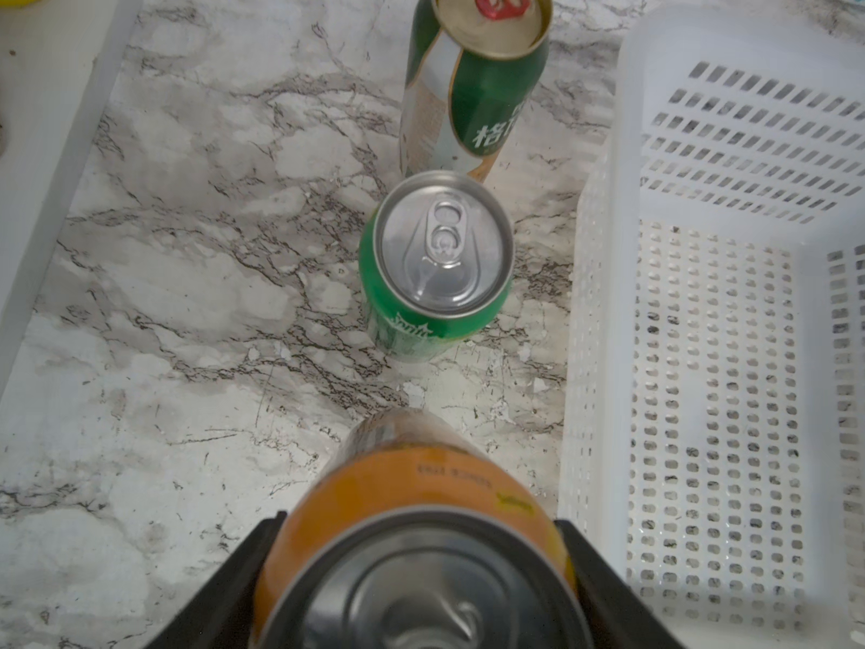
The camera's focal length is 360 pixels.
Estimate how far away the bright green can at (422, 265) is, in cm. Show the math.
Physical size ≈ 5.8 cm
Edge pixels: (359, 265), (512, 265)
Apparent size = 512 − 359 = 153 px
Distance = focal length × physical size ÷ apparent size = 360 × 5.8 ÷ 153 = 13.6 cm
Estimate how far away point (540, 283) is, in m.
0.26
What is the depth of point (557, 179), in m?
0.28
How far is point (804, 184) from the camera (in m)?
0.24
